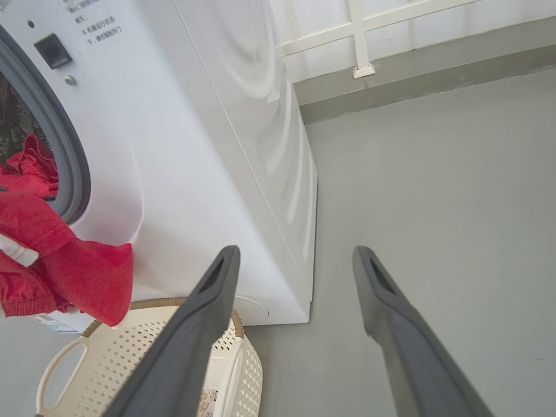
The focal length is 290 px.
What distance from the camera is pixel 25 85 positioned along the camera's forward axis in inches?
9.40

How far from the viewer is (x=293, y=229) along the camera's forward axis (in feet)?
1.432

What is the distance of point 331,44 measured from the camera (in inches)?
41.64

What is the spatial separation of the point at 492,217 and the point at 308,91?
78.3 cm

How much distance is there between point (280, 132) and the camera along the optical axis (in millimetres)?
451

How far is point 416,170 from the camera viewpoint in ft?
2.171

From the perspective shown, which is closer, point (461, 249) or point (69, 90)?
point (69, 90)

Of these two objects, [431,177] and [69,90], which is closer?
[69,90]

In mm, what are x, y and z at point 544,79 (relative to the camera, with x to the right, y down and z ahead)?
(734, -358, 757)

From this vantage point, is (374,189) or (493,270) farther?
(374,189)

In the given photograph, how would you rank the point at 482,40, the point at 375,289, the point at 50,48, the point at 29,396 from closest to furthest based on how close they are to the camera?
the point at 375,289 → the point at 50,48 → the point at 29,396 → the point at 482,40

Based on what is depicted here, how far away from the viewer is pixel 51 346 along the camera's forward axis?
0.629m

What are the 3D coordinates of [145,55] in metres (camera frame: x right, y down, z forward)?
(-0.089, -0.102, 0.198)

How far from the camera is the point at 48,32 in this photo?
0.211 m

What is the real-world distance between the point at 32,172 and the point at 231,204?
0.337m

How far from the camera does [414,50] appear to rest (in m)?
1.049

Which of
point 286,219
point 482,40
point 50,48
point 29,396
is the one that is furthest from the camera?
point 482,40

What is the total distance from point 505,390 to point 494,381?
0.53 inches

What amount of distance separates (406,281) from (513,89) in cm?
70.6

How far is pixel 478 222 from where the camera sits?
1.642ft

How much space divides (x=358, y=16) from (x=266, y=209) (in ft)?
2.932

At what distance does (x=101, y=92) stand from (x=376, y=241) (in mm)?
481

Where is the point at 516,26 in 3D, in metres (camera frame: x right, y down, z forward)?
(0.786, -0.602, 0.917)
